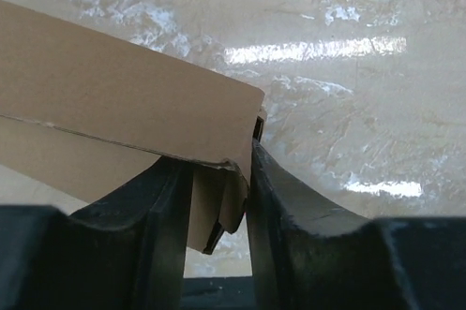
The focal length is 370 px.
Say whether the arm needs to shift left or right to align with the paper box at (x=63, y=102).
Left.

